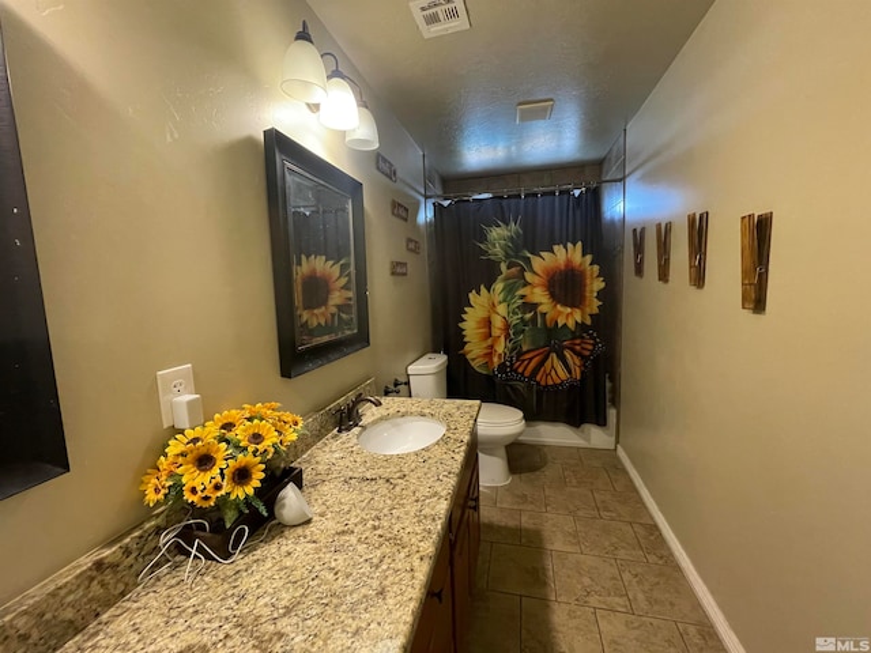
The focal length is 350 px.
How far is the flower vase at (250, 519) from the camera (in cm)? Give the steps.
Endpoints: (183, 543), (303, 474)
Actual size ≈ 27.6 cm
Size in pixels = √((303 − 183)² + (543 − 474)²) = 138 px
Distance = focal length × actual size ÷ size in pixels = 350 × 27.6 ÷ 138 = 70.0 cm
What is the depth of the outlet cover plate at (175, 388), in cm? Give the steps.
Endpoints: (163, 369), (170, 427)
Actual size ≈ 12.7 cm
Size in pixels = √((170 − 163)² + (427 − 369)²) = 58 px
Distance = focal length × actual size ÷ size in pixels = 350 × 12.7 ÷ 58 = 76.6 cm
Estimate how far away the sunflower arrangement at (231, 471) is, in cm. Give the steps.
Endpoints: (145, 504), (300, 417)
Actual size ≈ 35.5 cm
Size in pixels = √((300 − 145)² + (504 − 417)²) = 178 px
Distance = focal length × actual size ÷ size in pixels = 350 × 35.5 ÷ 178 = 69.8 cm
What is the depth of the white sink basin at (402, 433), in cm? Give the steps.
Endpoints: (358, 440), (446, 429)
Actual size ≈ 35.1 cm
Size in pixels = √((446 − 358)² + (440 − 429)²) = 89 px
Distance = focal length × actual size ÷ size in pixels = 350 × 35.1 ÷ 89 = 138.0 cm
